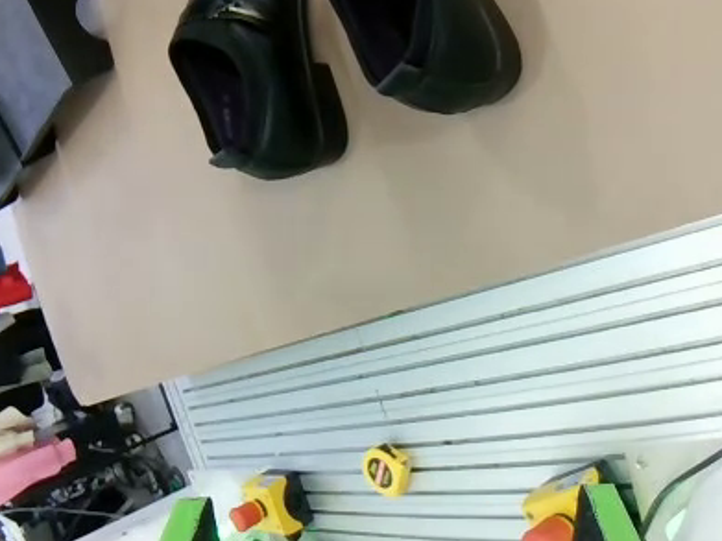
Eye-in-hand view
Question: the depth at pixel (248,80)?
Answer: From the viewpoint of this photo, pixel (248,80) is 45.4 centimeters away.

Question: In the actual world, pixel (324,34) is how far from pixel (170,218)?
Answer: Pixel (324,34) and pixel (170,218) are 30.7 centimeters apart.

Question: Say the depth of pixel (91,320).
Answer: The distance between the lens and pixel (91,320) is 94.3 centimeters.

Question: In terms of distance to the camera, which is greater: pixel (226,401) or pixel (433,32)?
Answer: Out of pixel (226,401) and pixel (433,32), the one further from the camera is pixel (226,401).

Question: What's the camera depth reading for pixel (349,196)?
Answer: The camera sees pixel (349,196) at a depth of 52.3 centimeters.

Question: Would you say pixel (170,218) lies more than 40 centimeters from where the camera is? Answer yes or no.
Answer: Yes

Question: Estimate the camera's range to pixel (324,34).
Answer: From where the picture was taken, pixel (324,34) is about 50.0 centimeters away.

